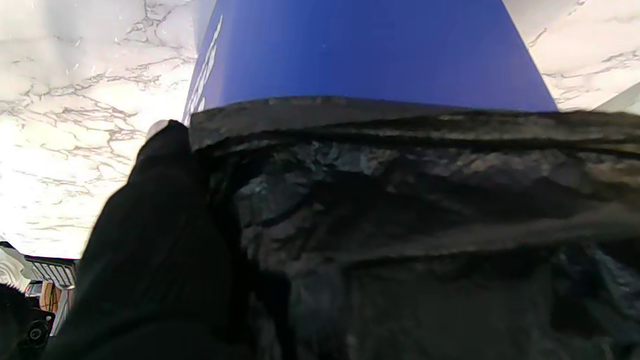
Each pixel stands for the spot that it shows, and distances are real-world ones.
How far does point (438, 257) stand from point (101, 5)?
0.291 meters

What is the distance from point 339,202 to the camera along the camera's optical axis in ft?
0.307

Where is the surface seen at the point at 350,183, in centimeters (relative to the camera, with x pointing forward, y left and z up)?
(9.6, -0.8, -0.1)

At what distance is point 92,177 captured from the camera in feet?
1.643

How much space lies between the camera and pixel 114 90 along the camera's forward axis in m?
0.342

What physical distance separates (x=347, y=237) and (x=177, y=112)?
1.106 feet

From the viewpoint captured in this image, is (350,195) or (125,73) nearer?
(350,195)

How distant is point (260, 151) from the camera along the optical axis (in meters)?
0.101

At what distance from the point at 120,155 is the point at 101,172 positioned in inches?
2.59

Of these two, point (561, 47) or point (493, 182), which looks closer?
point (493, 182)

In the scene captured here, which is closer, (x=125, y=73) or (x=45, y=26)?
(x=45, y=26)

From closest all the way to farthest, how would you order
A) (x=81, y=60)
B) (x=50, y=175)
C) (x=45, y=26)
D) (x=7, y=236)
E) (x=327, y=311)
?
(x=327, y=311) < (x=45, y=26) < (x=81, y=60) < (x=50, y=175) < (x=7, y=236)

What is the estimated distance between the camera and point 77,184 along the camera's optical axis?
1.710 ft

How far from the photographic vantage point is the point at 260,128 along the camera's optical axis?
10.1 cm

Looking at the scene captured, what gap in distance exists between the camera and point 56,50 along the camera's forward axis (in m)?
0.295

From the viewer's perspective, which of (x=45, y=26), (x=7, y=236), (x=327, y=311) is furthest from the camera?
(x=7, y=236)

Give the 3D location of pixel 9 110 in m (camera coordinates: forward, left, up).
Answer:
(0.360, 0.318, 0.071)

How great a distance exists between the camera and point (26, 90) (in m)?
0.336

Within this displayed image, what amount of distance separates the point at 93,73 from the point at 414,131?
0.330 m

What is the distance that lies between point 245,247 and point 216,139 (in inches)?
1.24

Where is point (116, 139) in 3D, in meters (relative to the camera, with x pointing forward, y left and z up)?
(0.418, 0.236, 0.047)

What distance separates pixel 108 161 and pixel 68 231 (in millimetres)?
345

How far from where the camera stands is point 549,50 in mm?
322
